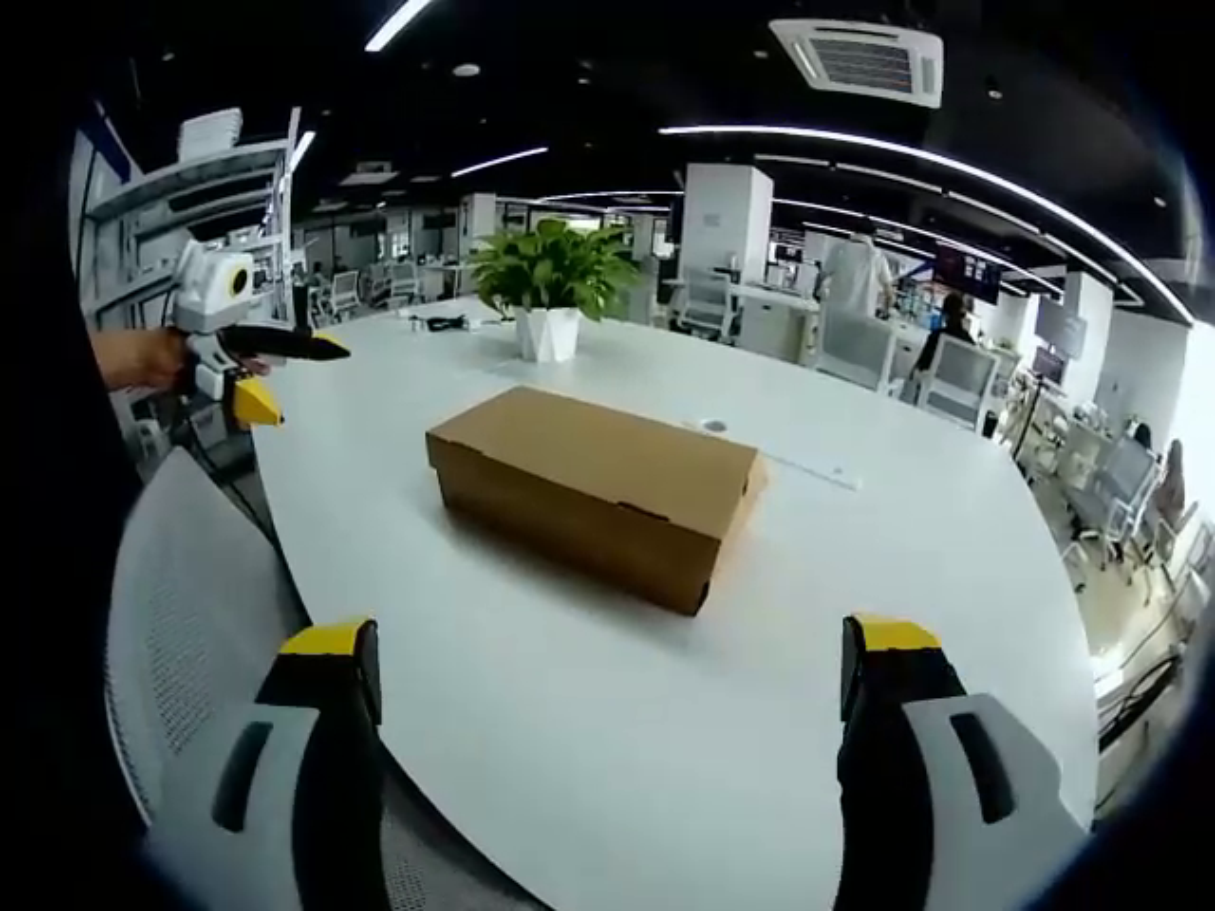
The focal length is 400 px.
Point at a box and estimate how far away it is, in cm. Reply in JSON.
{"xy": [638, 501], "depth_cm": 29.8}
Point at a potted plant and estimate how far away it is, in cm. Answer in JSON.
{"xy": [551, 274], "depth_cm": 75.7}
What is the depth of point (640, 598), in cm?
33.0
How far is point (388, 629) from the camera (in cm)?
27.2
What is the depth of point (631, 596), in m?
0.331
